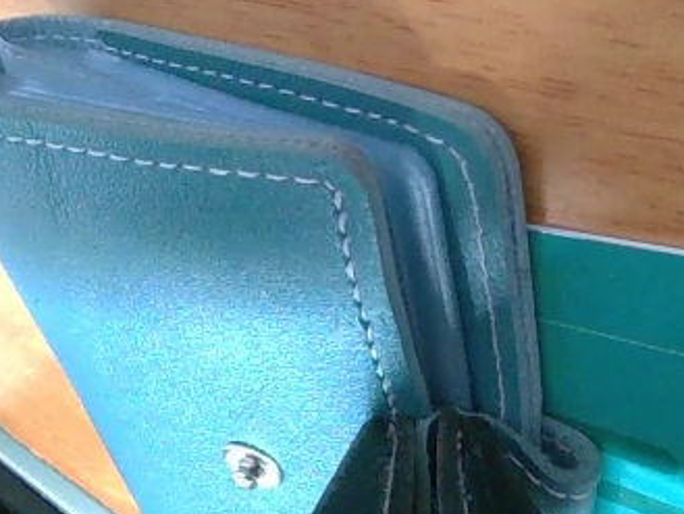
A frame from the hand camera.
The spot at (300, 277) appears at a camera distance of 0.082 m.
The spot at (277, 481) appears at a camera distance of 0.111 m.
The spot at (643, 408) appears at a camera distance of 0.083 m.
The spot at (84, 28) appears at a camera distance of 0.099 m.
